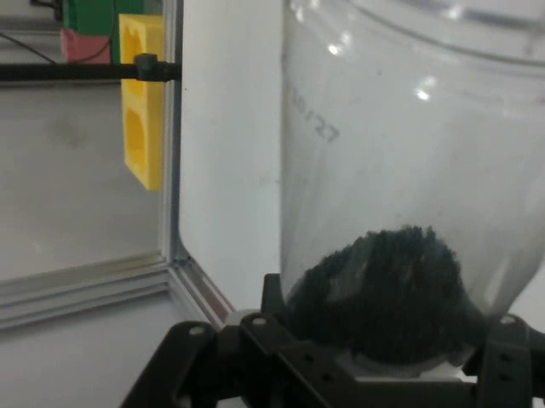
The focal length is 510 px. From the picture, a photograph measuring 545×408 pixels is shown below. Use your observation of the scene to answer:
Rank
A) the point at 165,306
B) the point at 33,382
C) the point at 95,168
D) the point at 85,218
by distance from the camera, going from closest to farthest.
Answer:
the point at 33,382 < the point at 165,306 < the point at 85,218 < the point at 95,168

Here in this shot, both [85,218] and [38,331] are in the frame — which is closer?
[38,331]

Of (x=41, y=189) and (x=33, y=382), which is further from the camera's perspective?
(x=41, y=189)

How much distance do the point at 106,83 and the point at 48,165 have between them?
659 millimetres

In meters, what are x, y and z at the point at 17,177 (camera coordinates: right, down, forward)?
(-0.633, -0.065, 1.290)

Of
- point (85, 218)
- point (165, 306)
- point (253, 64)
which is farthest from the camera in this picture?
point (85, 218)

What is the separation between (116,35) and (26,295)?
1.470 m

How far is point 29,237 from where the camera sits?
42.98 inches

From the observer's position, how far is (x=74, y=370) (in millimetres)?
765

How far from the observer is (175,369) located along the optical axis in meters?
0.114

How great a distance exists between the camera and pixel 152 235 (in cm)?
115.6

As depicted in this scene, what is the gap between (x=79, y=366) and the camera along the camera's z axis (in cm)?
77.1

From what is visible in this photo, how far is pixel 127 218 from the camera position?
1203 mm

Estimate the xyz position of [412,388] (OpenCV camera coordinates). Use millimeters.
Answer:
(30, 39, 110)

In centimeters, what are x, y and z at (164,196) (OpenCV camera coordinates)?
(-19.4, -1.2, 92.6)

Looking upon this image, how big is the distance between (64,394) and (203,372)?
0.690m

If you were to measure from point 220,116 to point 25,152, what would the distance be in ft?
3.232

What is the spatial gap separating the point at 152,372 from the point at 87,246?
105.0 centimetres

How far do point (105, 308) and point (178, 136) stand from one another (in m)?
0.320

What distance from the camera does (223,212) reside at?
0.652 metres

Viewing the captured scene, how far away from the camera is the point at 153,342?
0.843 metres

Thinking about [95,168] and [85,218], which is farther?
[95,168]

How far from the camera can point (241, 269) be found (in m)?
0.632
